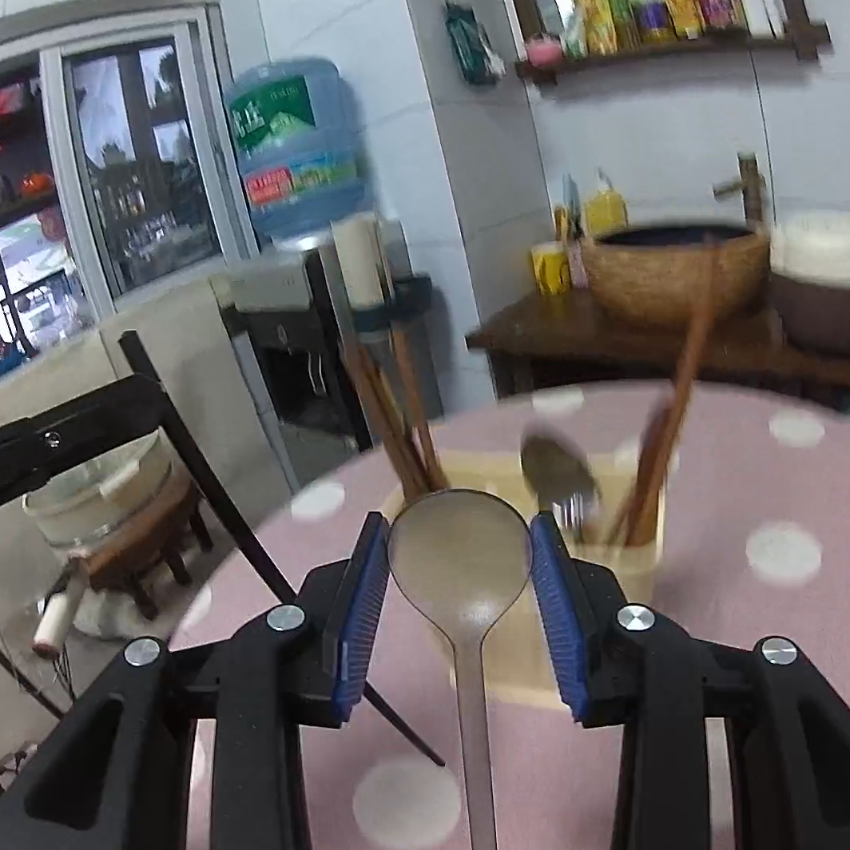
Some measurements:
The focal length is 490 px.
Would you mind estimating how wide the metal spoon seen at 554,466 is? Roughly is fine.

3 centimetres

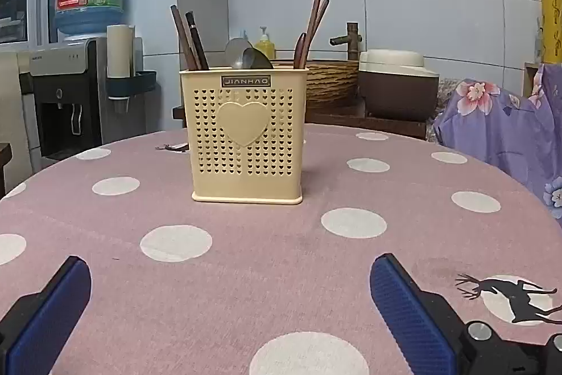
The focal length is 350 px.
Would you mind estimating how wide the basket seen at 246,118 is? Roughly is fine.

13 centimetres

